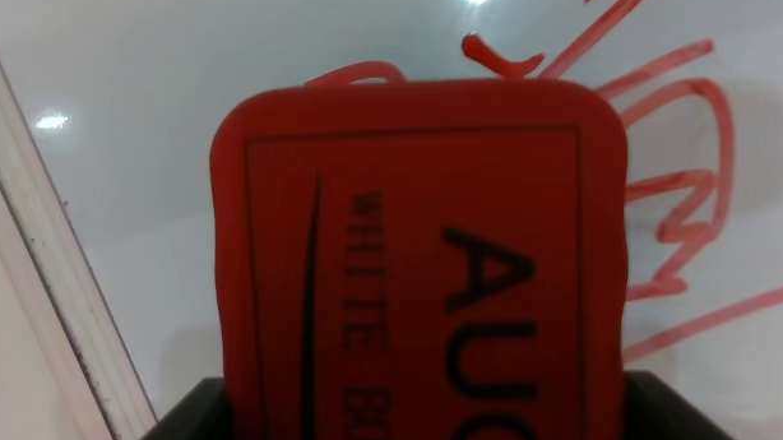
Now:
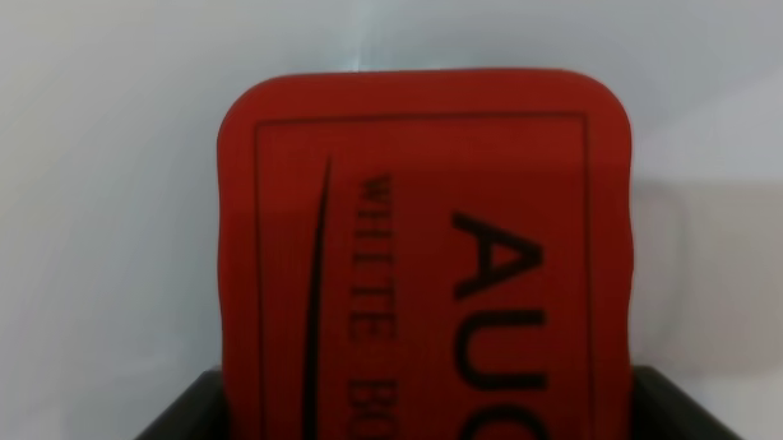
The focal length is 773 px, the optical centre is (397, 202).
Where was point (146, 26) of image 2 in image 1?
out of view
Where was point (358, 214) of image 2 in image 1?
moved
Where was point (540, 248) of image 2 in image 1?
moved
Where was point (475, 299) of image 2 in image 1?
moved
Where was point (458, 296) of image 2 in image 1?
moved
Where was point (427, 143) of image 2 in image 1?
moved
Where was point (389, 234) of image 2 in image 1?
moved
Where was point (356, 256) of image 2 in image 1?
moved
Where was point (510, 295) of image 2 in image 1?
moved
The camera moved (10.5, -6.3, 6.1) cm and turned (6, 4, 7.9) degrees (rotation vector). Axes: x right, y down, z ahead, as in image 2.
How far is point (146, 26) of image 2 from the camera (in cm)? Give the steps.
Match in image 1: out of view, so can't triangulate
Depth by eye ≈ 11.9 cm
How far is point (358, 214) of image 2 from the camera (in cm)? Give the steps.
Match in image 1: it moved, so can't triangulate
Depth by eye ≈ 9.7 cm
